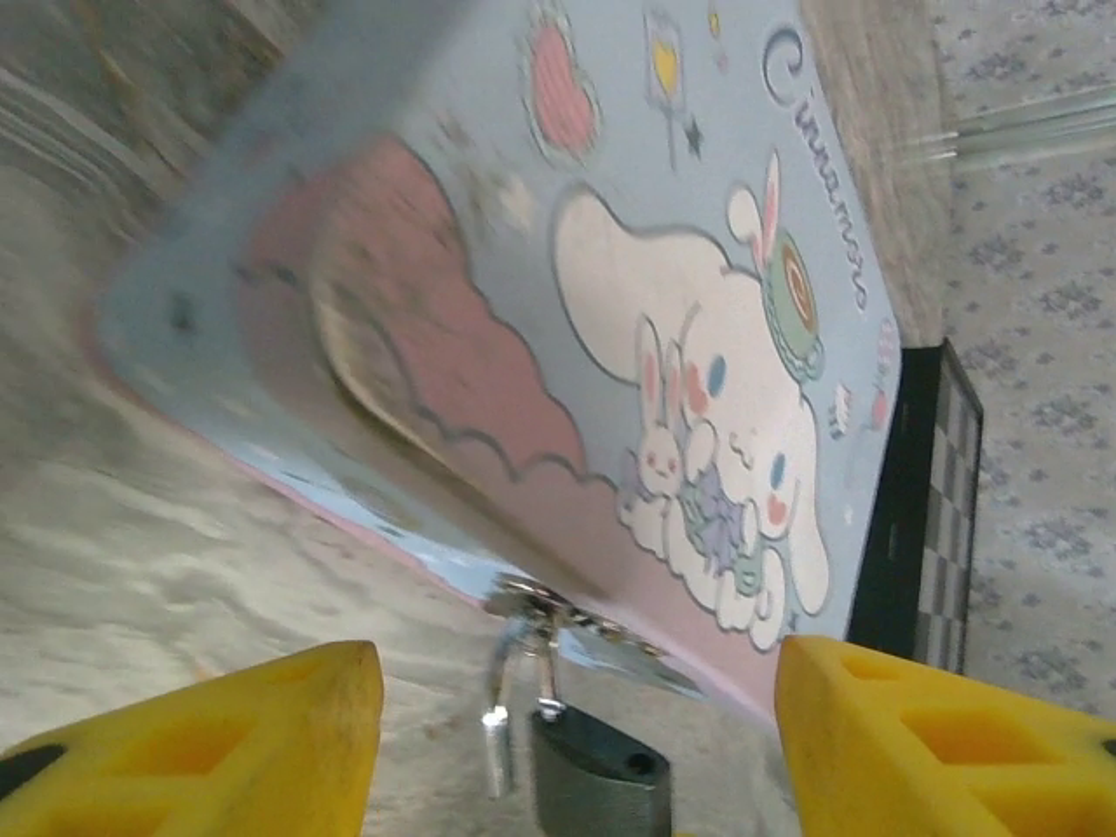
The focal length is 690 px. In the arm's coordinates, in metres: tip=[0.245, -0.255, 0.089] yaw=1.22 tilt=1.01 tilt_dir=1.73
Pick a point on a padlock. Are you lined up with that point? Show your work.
Padlock: at (597, 775)
Where the gripper would land, going straight down: (280, 589)
Error right in the image ≈ 0.027 m
Error up in the image ≈ -0.031 m
Image right, in the arm's axes = (cos(yaw), sin(yaw)) = (cos(1.22), sin(1.22)) = (0.344, 0.939)
Image up, in the arm's axes = (-sin(yaw), cos(yaw)) = (-0.939, 0.344)
Move = error right × image right + error up × image up = 0.027 × (0.344, 0.939) + (-0.031) × (-0.939, 0.344) = (0.038, 0.015) m
Goal = tip + move = (0.245, -0.255) + (0.038, 0.015) = (0.283, -0.240) m
Length of the move = √(0.038² + 0.015²) = 0.041 m
Lined up (within 0.02 m)? 0.041 ≥ 0.02, so no
